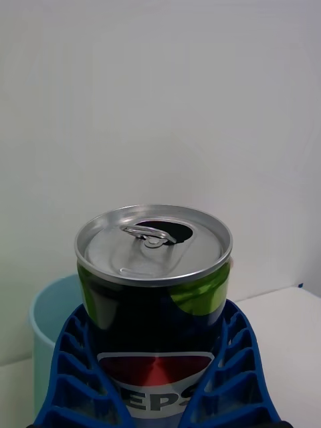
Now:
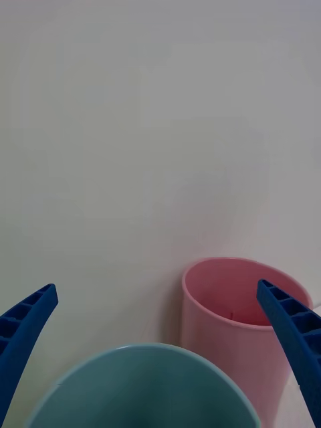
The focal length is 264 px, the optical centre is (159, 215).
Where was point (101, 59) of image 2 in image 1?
[104, 83]
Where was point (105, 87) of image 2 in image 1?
[105, 101]
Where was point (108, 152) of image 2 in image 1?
[101, 144]
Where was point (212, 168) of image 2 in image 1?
[175, 166]
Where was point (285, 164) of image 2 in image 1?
[232, 172]
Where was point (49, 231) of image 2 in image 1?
[55, 193]
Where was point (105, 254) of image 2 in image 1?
[92, 218]
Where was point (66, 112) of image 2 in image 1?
[77, 114]
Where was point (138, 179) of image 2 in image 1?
[121, 166]
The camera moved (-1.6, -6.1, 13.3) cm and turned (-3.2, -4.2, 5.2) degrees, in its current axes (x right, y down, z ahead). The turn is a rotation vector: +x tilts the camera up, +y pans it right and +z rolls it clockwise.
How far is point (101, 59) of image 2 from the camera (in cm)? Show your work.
Same point in image 1: (104, 83)
Lens distortion: small
With the camera's turn undone = (104, 83) rotated by (3.2, 4.2, -5.2) degrees = (110, 71)
Shift in y = 71 - 59 = 12 px
Pixels from centre = 71 - 215 = -144 px
Depth = (focal length × move down - pixels from centre × move ahead) / shift = (264 × (-6.1) - (-144) × 13.3) / 12 = (-1610.4 - (-1915.2)) / 12 = 304.8 / 12 = 25.4 cm
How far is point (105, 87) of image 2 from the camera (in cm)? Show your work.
Same point in image 1: (105, 101)
Lens distortion: small
With the camera's turn undone = (105, 101) rotated by (3.2, 4.2, -5.2) degrees = (113, 89)
Shift in x = 113 - 105 = 8 px, too small to triangulate
Depth ≈ 27.2 cm
